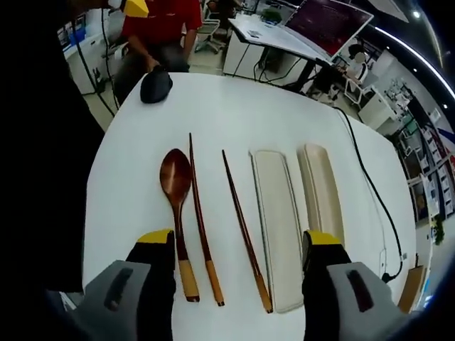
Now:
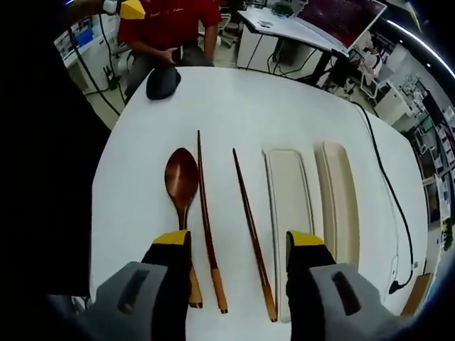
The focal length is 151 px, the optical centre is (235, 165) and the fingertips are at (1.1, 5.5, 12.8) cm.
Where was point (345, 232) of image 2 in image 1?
[329, 227]
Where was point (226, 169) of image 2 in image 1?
[216, 169]
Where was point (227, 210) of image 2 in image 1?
[218, 206]
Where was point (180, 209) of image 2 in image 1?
[175, 206]
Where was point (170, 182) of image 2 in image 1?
[165, 181]
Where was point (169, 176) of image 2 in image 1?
[164, 175]
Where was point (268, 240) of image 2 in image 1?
[257, 234]
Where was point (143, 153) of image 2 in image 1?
[137, 154]
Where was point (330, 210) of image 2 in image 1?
[313, 207]
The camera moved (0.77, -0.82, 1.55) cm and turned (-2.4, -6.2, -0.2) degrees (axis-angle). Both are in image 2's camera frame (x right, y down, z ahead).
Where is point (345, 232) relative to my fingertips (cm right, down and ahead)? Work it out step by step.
In image 1: (329, 227)
Lens distortion: too large to triangulate
Depth by eye ≈ 14.5 cm
Right of the camera ≈ 14.4 cm
Down from the camera ≈ 8.8 cm
From the fingertips = (right, down, depth) - fingertips = (14.4, 8.8, 14.5) - (1.1, 5.5, 12.8) = (13.3, 3.3, 1.7) cm
Between the fingers? no
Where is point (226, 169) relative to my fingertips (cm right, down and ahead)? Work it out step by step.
In image 1: (216, 169)
Lens distortion: small
Corrected for the turn = (216, 169) rotated by (2.4, 6.2, 0.2) degrees = (232, 163)
Shift in x = 232 - 226 = 6 px, too small to triangulate
Depth by eye ≈ 18.3 cm
Right of the camera = (x - centre x) × depth / focal length = (226 - 235) × 18.3 / 151 = -1.1 cm
Down from the camera = (y - centre y) × depth / focal length = (169 - 165) × 18.3 / 151 = 0.5 cm
From the fingertips = (right, down, depth) - fingertips = (-1.1, 0.5, 18.3) - (1.1, 5.5, 12.8) = (-2.2, -5.0, 5.5) cm
Between the fingers? no
